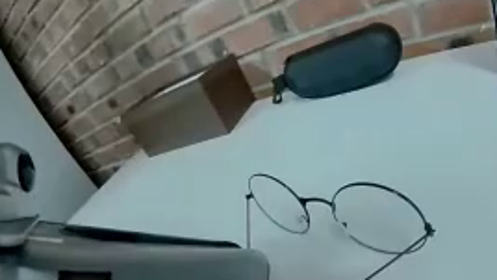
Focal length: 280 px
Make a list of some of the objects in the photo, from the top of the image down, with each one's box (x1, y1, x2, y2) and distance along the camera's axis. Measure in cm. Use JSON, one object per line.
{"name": "black eyeglasses case", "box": [273, 22, 402, 104], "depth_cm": 32.6}
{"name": "brown box", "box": [122, 56, 254, 156], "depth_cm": 39.5}

